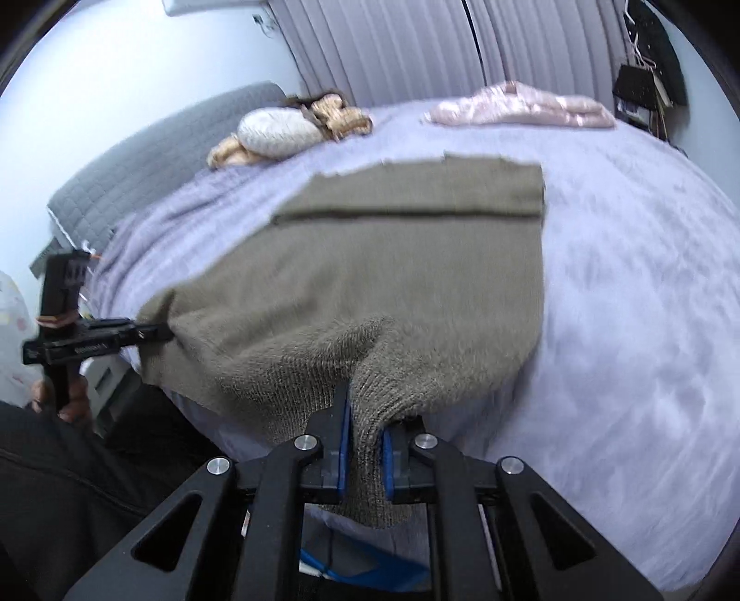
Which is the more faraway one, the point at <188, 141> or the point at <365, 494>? The point at <188, 141>
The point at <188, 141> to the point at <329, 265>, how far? 55.8 inches
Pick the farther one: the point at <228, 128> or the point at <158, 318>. The point at <228, 128>
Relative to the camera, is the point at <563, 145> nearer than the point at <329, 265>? No
